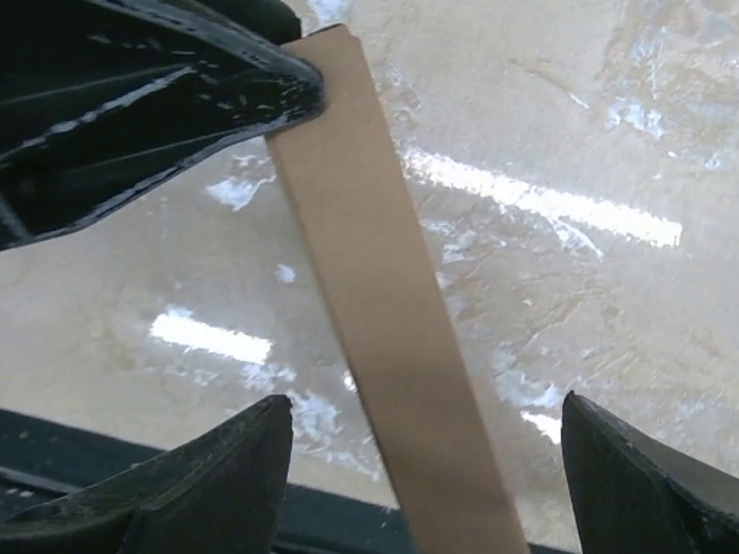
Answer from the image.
**How far forward until the jaws are level with the cardboard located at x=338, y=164?**
5.4 cm

**So if I just push forward from here, do I pass within 2.4 cm of the cardboard? (yes/no)**
no

